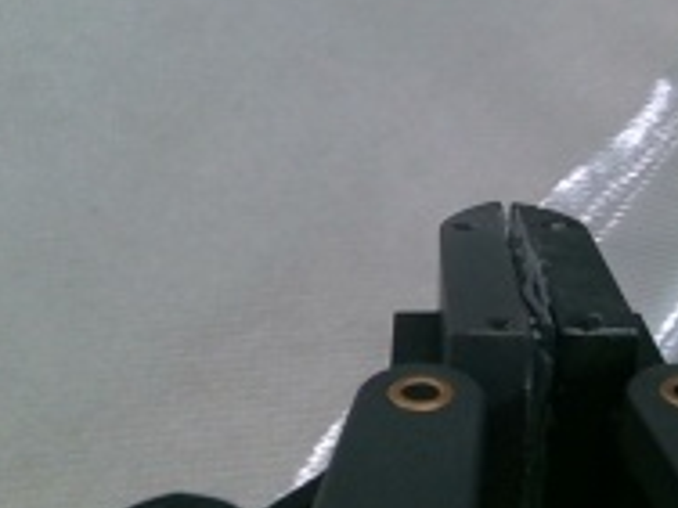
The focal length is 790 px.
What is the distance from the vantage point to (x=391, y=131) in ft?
0.475

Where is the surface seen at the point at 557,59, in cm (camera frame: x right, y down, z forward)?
(4.3, -3.9, 15.1)

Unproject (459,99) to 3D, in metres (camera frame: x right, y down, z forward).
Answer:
(0.023, -0.030, 0.148)

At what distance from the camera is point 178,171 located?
0.141 m

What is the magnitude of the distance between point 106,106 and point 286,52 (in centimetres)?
3.4

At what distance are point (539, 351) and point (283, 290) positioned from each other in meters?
0.059

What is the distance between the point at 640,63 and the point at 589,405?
9.4cm

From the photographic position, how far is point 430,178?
140 mm

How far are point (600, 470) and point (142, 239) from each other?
85 millimetres

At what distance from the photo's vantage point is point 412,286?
4.95 inches

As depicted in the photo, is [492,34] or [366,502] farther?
[492,34]

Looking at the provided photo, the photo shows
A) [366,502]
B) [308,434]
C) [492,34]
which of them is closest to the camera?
[366,502]

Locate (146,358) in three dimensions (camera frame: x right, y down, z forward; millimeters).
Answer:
(-30, 16, 127)

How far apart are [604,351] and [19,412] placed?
0.089 meters

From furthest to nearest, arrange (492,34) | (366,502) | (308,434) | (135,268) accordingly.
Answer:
(492,34), (135,268), (308,434), (366,502)

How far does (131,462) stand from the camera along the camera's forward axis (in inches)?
4.72

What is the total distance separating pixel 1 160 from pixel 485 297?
9.5 cm

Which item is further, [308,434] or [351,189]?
[351,189]

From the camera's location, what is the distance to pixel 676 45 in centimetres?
15.2

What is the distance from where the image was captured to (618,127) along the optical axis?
144mm

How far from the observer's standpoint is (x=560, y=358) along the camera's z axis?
0.079m

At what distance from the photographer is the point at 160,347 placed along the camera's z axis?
0.128 m
